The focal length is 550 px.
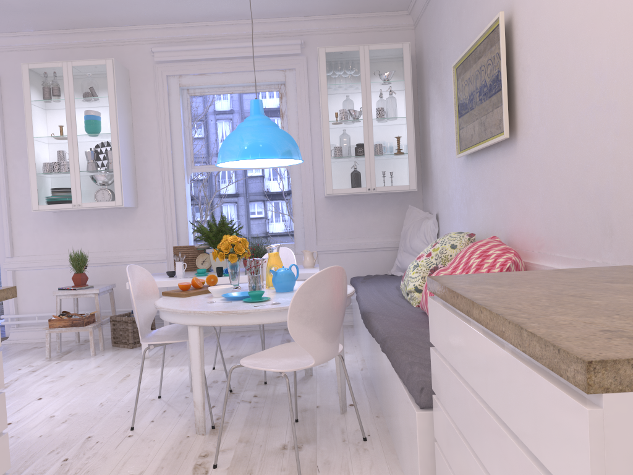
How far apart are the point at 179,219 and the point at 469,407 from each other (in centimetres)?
437

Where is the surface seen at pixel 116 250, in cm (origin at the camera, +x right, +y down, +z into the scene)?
(-193, 13, 529)

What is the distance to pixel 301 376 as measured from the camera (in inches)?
143

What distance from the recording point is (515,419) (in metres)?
1.01

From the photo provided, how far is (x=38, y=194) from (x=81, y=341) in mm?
1422

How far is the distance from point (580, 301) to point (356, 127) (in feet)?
12.7

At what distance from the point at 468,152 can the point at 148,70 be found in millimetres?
3297

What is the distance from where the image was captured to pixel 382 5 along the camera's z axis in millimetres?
4966

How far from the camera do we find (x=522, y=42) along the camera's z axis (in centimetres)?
264

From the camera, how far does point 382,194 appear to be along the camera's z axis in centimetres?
527

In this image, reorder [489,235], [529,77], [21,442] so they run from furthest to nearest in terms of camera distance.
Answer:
[489,235] → [21,442] → [529,77]

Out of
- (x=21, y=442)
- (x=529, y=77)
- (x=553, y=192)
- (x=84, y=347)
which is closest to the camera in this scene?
(x=553, y=192)

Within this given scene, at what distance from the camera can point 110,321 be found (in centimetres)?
487

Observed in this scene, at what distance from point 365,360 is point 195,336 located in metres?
1.54

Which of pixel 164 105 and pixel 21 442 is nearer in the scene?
pixel 21 442

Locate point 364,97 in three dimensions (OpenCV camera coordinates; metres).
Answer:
(0.42, -1.24, 4.85)

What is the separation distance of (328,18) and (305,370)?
331 centimetres

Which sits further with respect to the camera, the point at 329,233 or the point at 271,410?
the point at 329,233

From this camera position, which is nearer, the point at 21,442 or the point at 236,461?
the point at 236,461

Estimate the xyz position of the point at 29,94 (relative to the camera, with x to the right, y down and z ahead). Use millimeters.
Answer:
(-2528, -1263, 4837)

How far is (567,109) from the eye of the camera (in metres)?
2.22

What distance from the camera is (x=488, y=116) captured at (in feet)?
9.90

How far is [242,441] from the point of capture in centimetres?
262
